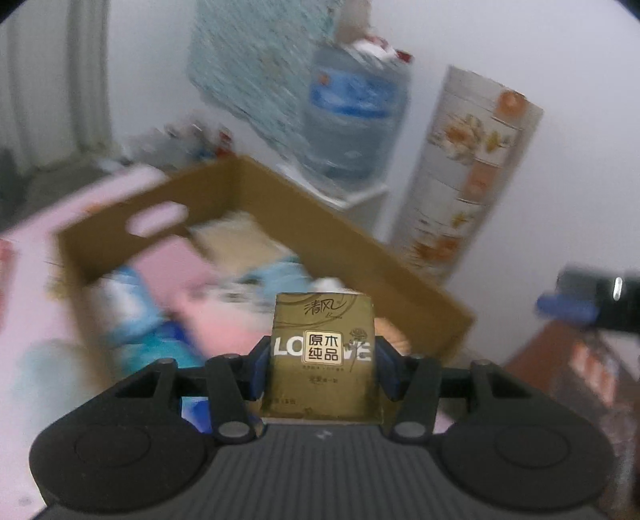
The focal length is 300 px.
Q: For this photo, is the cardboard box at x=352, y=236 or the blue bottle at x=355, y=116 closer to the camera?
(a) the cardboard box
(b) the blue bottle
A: (a) the cardboard box
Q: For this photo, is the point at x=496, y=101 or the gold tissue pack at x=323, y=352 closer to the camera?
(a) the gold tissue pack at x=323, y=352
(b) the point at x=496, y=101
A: (a) the gold tissue pack at x=323, y=352
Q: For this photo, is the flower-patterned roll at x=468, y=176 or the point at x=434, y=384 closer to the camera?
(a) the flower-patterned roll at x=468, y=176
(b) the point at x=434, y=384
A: (b) the point at x=434, y=384
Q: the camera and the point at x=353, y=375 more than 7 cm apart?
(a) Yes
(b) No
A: (a) Yes
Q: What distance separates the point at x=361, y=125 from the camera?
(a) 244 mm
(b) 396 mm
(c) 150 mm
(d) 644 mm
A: (d) 644 mm
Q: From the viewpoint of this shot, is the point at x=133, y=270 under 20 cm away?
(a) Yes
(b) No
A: (b) No
